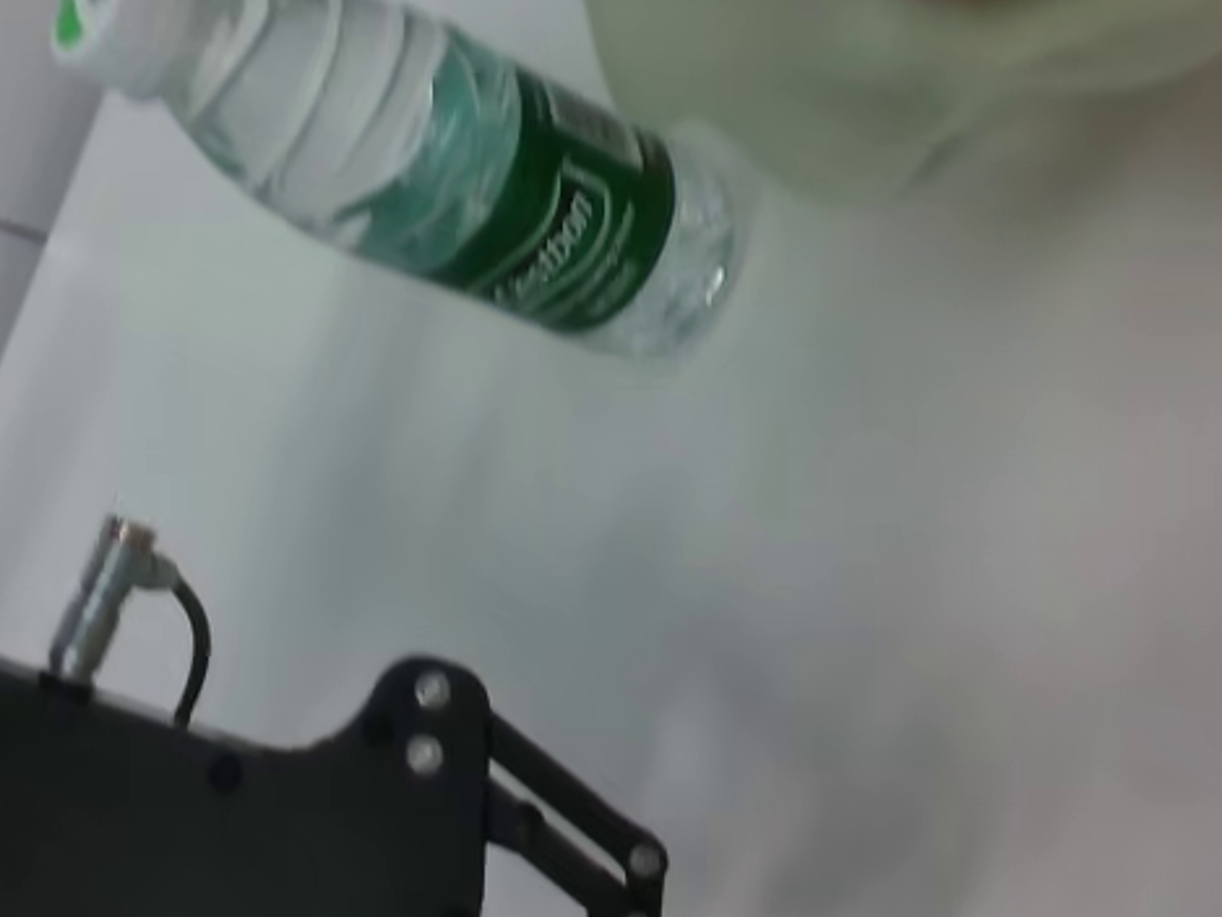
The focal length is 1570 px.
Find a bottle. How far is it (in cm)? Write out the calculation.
Pixel: (386, 131)
Endpoints: (346, 247), (445, 26)
Span in the image = √((445 - 346)² + (247 - 26)²) = 242 px
True span ≈ 5.5 cm
Distance = focal length × true span / span in the image = 1570 × 5.5 / 242 = 35.7 cm
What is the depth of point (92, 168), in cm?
75.5
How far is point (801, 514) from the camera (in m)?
0.372
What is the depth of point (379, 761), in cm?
23.3
